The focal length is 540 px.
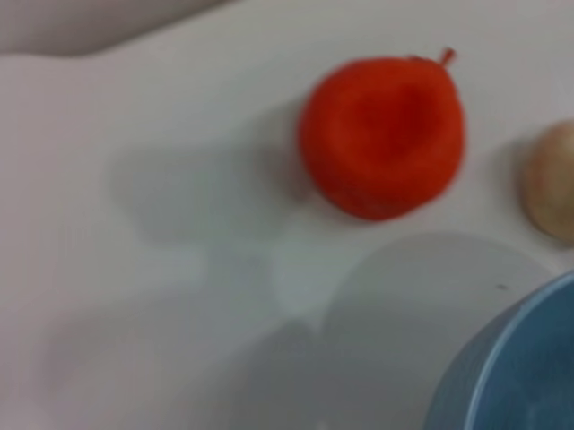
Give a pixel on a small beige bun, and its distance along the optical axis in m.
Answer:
(552, 179), 0.278 m

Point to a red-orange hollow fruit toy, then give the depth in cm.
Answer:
(383,134), 25.5 cm

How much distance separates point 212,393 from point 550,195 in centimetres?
19.4

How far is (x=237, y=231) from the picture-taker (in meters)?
0.28

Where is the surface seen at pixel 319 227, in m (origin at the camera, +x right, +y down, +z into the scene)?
(0.020, 0.005, 0.286)

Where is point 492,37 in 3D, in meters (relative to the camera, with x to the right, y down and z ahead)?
(0.129, -0.110, 0.336)

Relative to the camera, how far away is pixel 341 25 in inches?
12.98

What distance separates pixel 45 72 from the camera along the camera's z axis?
0.30 m

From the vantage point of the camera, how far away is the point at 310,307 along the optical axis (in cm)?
27.2

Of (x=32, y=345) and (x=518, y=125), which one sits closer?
(x=32, y=345)

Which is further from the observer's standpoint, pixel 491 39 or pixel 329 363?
pixel 491 39

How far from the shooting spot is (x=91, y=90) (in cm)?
30.2

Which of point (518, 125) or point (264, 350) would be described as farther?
point (518, 125)

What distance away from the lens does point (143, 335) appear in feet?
0.85

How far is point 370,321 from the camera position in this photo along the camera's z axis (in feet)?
0.89

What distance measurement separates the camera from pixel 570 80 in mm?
330

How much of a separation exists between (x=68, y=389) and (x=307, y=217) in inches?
5.51

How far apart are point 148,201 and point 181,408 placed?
0.10 metres

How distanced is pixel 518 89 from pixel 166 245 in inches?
8.76
